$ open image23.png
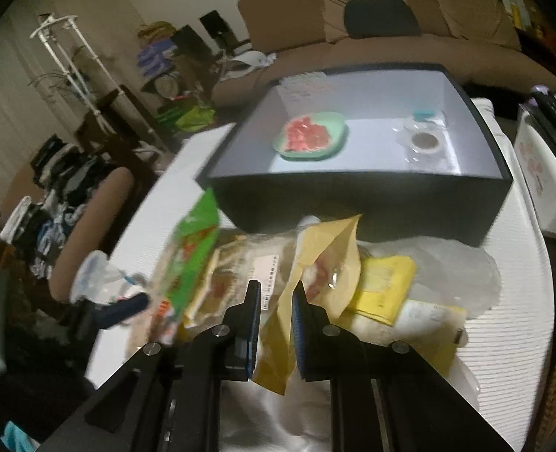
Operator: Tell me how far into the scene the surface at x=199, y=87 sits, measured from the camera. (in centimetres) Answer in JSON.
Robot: {"estimate_cm": 109.6}
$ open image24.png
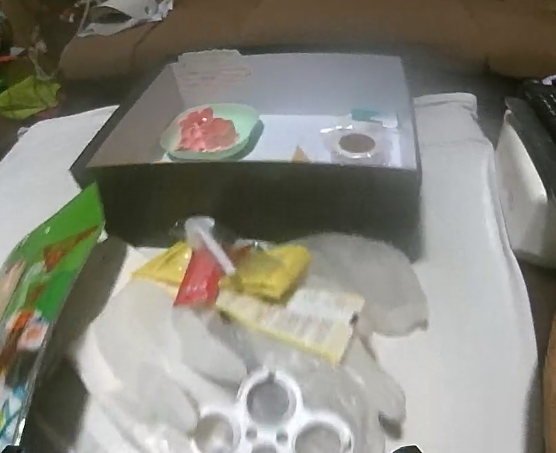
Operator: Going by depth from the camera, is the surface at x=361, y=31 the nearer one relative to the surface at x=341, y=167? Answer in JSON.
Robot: {"estimate": false}
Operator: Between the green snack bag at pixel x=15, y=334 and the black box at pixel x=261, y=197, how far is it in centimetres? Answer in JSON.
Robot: {"estimate_cm": 25.0}
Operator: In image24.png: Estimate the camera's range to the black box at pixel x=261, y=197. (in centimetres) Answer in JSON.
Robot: {"estimate_cm": 36.4}
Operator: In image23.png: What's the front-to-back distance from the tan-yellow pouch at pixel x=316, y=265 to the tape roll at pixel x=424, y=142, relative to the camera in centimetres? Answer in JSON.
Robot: {"estimate_cm": 13.1}
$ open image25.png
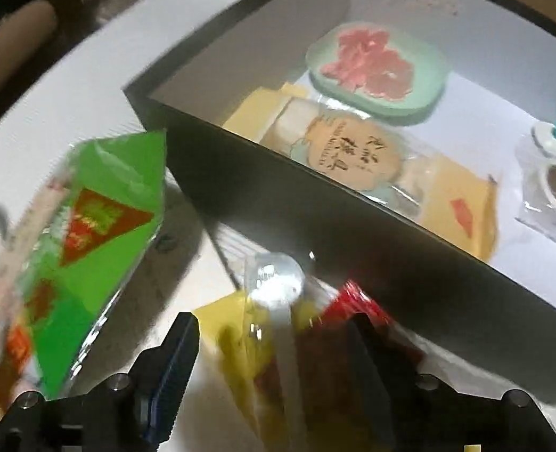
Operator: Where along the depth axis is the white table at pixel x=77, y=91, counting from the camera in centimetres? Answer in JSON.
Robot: {"estimate_cm": 33.2}
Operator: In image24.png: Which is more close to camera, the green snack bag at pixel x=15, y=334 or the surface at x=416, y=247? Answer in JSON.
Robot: {"estimate": "green snack bag at pixel x=15, y=334"}
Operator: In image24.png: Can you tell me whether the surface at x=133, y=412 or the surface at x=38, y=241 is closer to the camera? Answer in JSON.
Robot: {"estimate": "surface at x=133, y=412"}
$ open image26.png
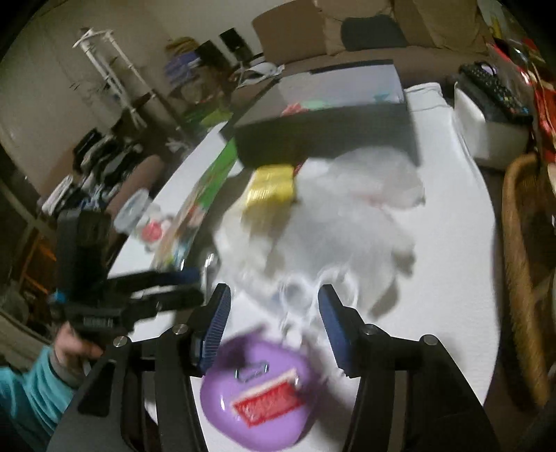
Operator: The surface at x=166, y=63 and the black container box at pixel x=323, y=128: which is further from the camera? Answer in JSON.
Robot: {"estimate": "surface at x=166, y=63"}
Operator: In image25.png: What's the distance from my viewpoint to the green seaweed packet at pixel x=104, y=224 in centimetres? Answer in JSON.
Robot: {"estimate_cm": 15.8}
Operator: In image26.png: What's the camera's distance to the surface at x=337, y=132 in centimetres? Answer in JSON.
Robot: {"estimate_cm": 27.1}
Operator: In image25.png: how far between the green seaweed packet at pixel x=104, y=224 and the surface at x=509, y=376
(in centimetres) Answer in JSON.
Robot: {"estimate_cm": 24.8}
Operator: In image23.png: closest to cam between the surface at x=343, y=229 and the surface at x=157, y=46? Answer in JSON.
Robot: {"estimate": "surface at x=343, y=229"}
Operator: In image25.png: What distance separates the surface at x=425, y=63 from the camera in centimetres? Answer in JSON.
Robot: {"estimate_cm": 26.9}
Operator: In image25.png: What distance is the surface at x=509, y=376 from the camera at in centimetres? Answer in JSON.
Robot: {"estimate_cm": 14.4}
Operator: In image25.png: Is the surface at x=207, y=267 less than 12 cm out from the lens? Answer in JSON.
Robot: {"estimate": false}
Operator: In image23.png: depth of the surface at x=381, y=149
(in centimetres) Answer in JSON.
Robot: {"estimate_cm": 32.6}
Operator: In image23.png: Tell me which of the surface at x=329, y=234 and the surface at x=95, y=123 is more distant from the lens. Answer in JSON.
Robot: {"estimate": "surface at x=95, y=123"}
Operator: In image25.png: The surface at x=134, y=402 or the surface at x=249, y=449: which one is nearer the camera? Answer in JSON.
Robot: {"estimate": "surface at x=134, y=402"}
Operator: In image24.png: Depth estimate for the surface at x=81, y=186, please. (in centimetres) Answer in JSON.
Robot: {"estimate_cm": 39.4}
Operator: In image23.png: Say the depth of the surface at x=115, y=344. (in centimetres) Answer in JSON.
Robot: {"estimate_cm": 30.5}
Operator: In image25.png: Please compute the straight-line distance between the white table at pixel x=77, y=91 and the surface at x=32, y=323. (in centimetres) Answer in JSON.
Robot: {"estimate_cm": 31.6}
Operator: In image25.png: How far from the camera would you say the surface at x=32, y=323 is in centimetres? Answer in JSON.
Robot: {"estimate_cm": 14.3}
